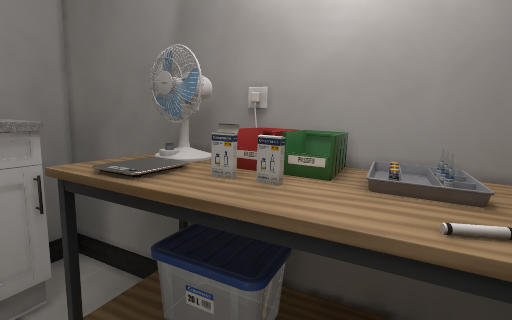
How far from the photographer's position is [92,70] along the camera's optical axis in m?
1.521

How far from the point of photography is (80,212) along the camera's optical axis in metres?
1.740

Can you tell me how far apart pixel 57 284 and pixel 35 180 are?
66.8 cm

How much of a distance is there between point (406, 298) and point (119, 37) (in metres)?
1.708

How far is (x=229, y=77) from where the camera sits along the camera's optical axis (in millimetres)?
1144

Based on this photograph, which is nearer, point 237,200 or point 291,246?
point 291,246

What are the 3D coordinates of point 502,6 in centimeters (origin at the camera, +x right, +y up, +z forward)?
(67.2, 41.9, 74.4)

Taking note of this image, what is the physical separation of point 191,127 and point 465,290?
1.115 meters

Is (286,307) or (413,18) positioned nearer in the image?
(413,18)

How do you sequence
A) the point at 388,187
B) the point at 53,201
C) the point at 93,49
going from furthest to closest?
the point at 53,201 → the point at 93,49 → the point at 388,187

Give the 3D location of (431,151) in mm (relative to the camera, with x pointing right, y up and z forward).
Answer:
(552, 27, 859)

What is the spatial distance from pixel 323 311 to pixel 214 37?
1.144 m

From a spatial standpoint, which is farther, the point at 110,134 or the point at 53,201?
the point at 53,201

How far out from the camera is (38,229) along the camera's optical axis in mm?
1195

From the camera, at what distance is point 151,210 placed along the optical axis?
635 millimetres

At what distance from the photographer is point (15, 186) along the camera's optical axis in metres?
1.111

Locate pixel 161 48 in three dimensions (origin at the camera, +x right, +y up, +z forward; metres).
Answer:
(-0.445, 0.525, 1.286)

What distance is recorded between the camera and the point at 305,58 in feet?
3.267

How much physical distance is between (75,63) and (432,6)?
1.750m

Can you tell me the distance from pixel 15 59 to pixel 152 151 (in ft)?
2.805

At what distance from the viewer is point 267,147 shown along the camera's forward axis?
26.23 inches

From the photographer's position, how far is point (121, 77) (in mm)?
1427

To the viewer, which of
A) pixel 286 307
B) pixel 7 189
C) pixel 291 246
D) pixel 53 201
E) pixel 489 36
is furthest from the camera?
pixel 53 201
